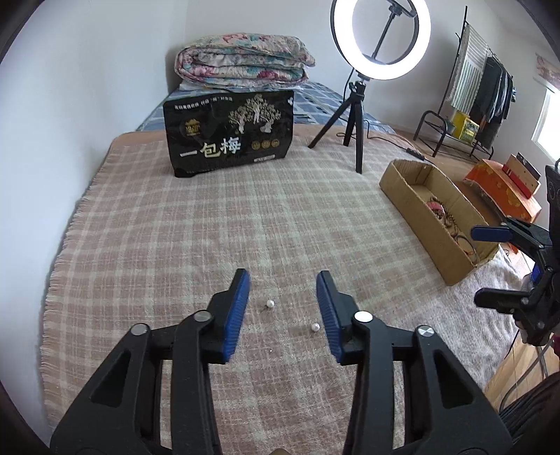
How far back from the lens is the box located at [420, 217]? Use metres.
0.309 m
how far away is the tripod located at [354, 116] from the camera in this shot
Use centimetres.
44.4 cm
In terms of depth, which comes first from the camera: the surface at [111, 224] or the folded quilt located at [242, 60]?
The surface at [111, 224]
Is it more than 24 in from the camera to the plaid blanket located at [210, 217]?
No
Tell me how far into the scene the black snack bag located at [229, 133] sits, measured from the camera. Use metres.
0.354 m
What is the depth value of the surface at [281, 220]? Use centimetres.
31.5 cm
